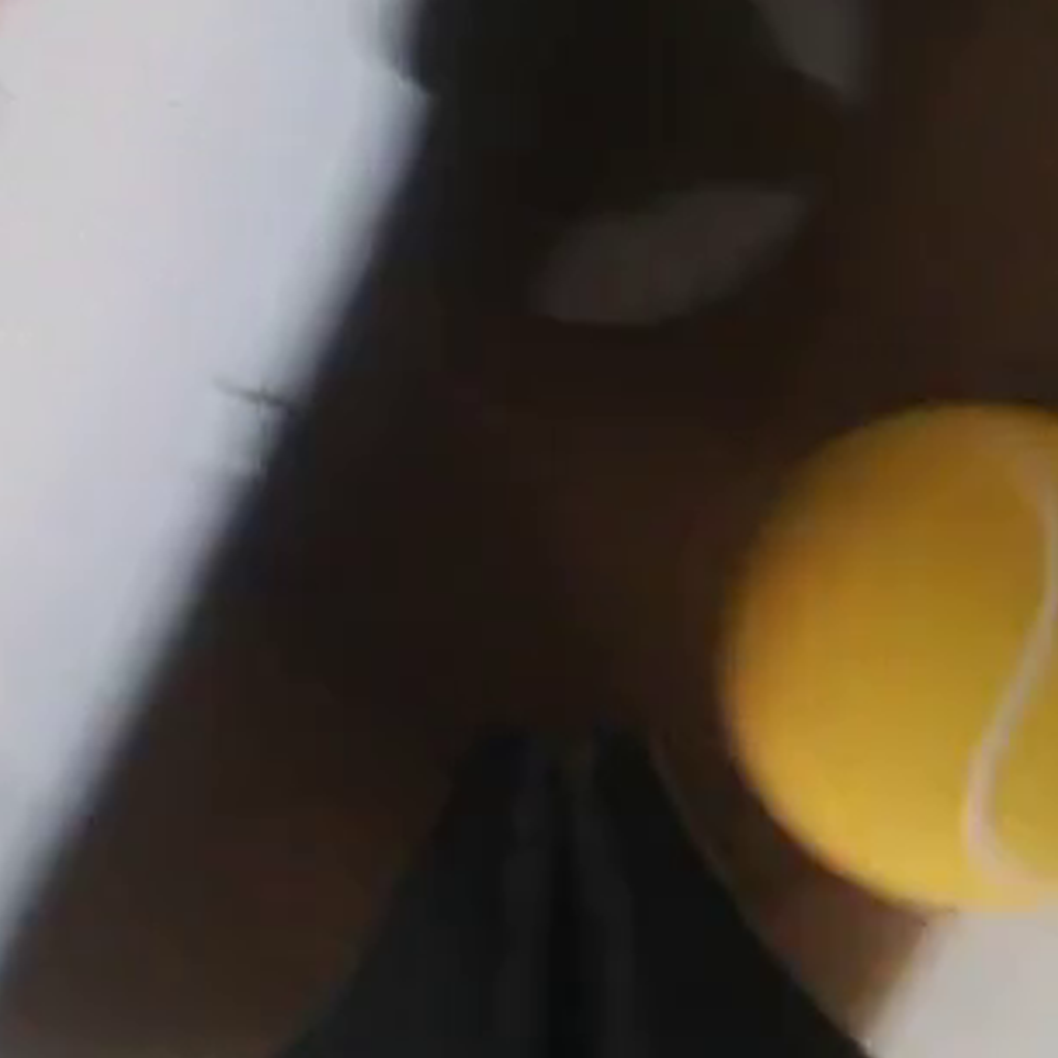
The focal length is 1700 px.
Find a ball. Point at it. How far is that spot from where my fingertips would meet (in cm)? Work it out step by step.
Where the fingertips would meet: at (555, 859), depth ≈ 12.0 cm
Ball: at (990, 657), depth ≈ 17.2 cm
Forward = object depth - fingertip depth = 17.2 - 12.0 = 5.2 cm
Right of the fingertips ≈ 4.4 cm
Down from the fingertips ≈ -0.6 cm
Distance = √(forward² + right² + down²) = √(5.2² + 4.4² + (-0.6)²) = 6.8 cm
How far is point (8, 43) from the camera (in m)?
0.174
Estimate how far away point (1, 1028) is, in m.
0.139
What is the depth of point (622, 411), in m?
0.280
